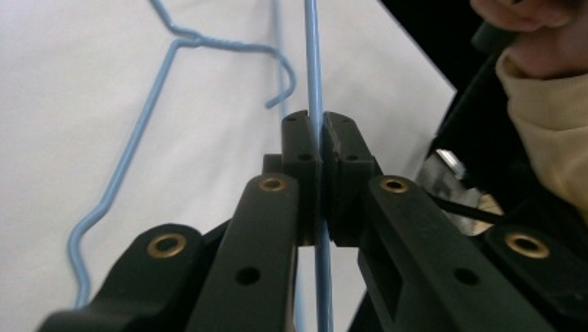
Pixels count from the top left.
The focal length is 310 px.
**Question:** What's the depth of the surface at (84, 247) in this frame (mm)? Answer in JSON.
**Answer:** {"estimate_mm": 148}

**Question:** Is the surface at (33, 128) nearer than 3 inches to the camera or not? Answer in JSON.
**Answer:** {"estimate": false}

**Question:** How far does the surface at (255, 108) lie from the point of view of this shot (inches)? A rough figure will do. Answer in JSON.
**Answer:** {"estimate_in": 9}

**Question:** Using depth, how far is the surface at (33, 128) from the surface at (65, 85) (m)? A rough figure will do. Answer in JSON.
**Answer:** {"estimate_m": 0.03}

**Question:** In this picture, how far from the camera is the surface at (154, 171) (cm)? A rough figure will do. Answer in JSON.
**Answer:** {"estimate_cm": 18}

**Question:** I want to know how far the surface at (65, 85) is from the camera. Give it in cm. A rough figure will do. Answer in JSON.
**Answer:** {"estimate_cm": 17}

